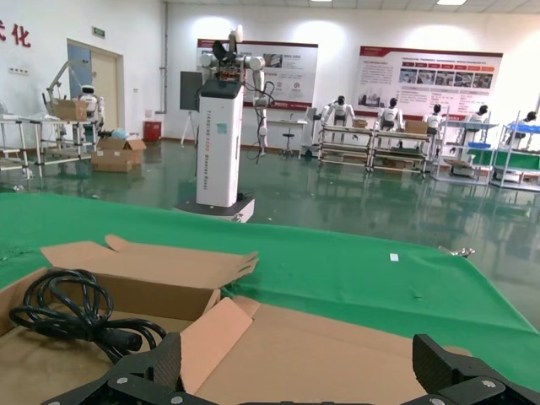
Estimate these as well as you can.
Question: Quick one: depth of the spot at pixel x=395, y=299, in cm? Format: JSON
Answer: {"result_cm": 53.8}

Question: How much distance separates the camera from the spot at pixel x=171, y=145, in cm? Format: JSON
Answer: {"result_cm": 695.2}

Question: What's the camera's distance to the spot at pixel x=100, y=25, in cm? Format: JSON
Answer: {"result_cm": 556.0}

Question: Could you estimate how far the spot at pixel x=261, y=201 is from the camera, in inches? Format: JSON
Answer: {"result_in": 150.4}

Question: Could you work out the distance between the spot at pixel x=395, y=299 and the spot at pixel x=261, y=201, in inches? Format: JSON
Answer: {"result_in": 130.1}

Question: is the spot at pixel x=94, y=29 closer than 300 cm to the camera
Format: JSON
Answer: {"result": false}

